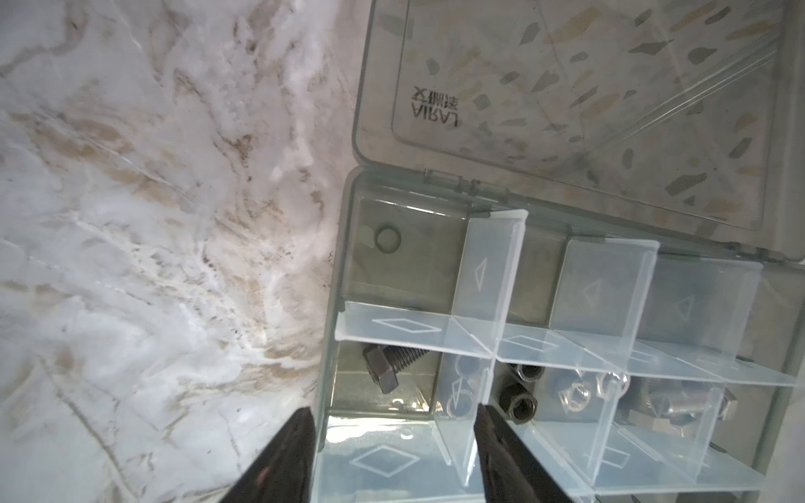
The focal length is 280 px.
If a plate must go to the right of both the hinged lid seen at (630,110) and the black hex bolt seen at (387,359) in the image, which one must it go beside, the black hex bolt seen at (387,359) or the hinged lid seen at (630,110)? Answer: the hinged lid
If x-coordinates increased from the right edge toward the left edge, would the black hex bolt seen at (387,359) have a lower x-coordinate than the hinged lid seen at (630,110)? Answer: no
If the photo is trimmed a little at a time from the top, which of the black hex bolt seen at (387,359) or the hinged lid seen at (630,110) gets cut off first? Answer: the hinged lid
